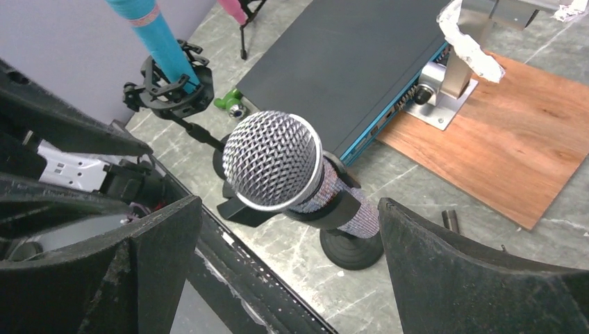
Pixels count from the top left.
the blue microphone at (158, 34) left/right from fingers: Left by 14.2 cm.
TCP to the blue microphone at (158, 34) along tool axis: 22.3 cm.
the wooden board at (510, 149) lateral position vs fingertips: Right by 31.3 cm.
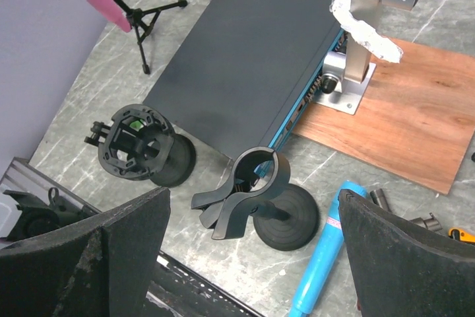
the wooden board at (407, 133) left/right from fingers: Right by 22.9 cm.
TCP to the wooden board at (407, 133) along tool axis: 23.4 cm.
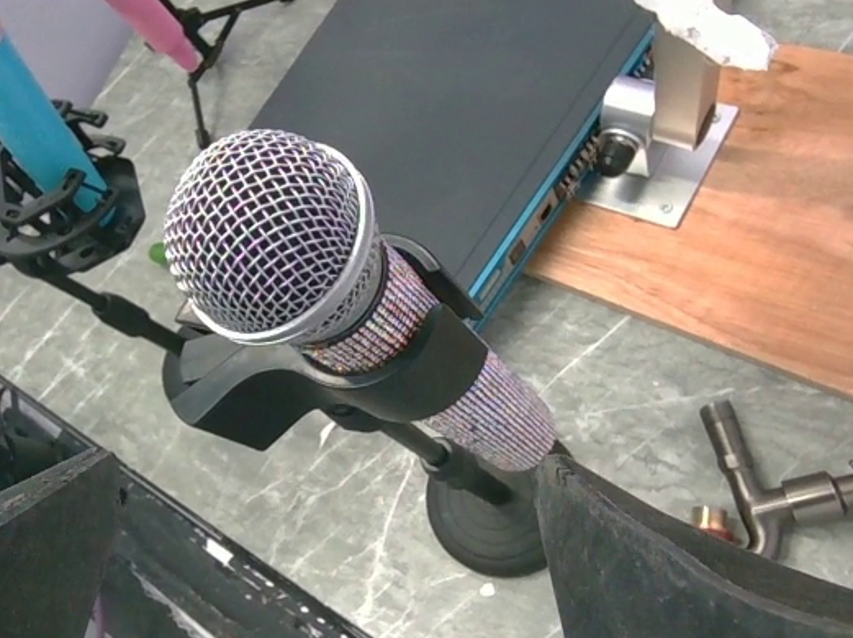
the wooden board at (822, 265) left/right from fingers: Right by 30.3 cm.
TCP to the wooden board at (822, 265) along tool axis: 26.1 cm.
